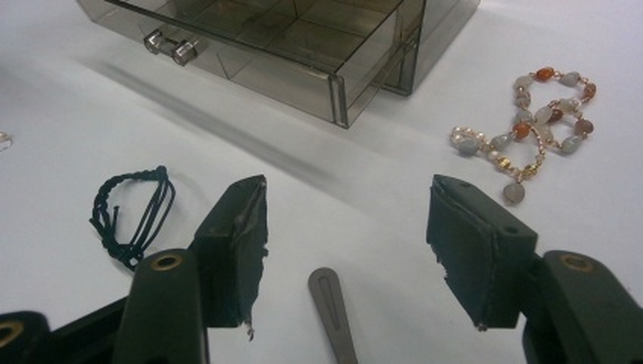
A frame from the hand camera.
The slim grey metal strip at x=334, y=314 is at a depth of 0.135 m.
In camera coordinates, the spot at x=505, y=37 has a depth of 0.241 m.
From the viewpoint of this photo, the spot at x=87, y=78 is 0.258 m away.
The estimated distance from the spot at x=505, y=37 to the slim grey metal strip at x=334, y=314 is 0.233 m.
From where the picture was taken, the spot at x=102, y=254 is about 0.164 m away.
